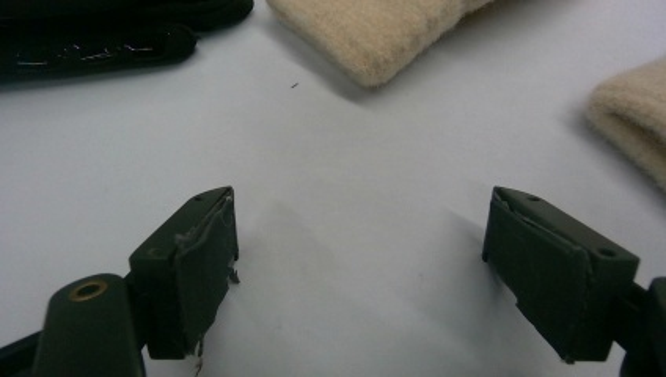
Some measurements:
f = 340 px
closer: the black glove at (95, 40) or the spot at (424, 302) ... the spot at (424, 302)
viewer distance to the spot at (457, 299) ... 9.9 cm
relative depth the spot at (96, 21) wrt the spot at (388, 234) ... 3.2 cm
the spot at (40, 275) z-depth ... 10.2 cm
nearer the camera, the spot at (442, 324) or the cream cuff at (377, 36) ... the spot at (442, 324)
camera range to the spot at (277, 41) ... 15.3 cm
